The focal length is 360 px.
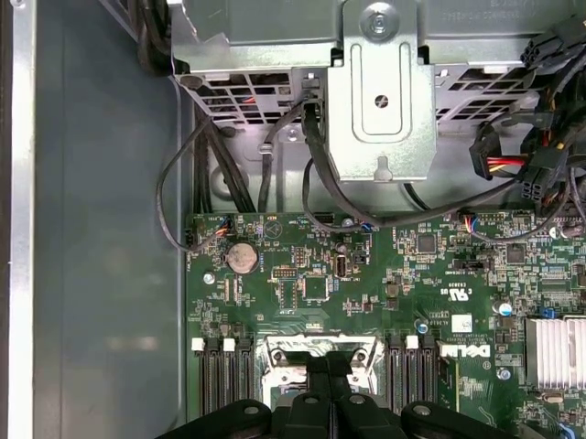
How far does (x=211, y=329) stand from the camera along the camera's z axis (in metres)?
0.247

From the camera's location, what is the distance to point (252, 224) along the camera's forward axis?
0.246 metres

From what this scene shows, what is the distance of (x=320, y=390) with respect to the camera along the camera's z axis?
0.121 metres

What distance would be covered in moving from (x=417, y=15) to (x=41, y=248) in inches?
6.98

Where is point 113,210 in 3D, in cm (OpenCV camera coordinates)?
(-8.1, -0.6, 16.4)

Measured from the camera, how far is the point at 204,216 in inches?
9.77

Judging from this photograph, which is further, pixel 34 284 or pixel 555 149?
pixel 555 149

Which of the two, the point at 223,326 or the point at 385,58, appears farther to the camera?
the point at 223,326

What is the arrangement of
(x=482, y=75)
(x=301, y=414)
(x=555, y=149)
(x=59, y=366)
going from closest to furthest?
(x=301, y=414) → (x=59, y=366) → (x=555, y=149) → (x=482, y=75)

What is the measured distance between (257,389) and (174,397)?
0.054 m

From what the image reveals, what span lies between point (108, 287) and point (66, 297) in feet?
0.097

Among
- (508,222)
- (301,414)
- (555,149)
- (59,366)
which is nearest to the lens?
(301,414)

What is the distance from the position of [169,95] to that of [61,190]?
12.6cm

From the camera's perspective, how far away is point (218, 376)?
24.2 centimetres

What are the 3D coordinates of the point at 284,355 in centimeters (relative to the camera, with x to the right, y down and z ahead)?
(-0.6, 8.8, 24.3)

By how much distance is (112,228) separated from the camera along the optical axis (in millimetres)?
162

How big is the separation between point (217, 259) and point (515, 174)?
19.8 cm

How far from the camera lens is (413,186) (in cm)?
25.4

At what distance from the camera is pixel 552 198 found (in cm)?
23.3

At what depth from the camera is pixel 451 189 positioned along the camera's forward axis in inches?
10.00

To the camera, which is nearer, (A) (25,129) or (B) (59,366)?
(A) (25,129)

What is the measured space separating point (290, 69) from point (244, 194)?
4.22 inches

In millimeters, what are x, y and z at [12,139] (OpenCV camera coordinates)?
(-79, -24, 101)
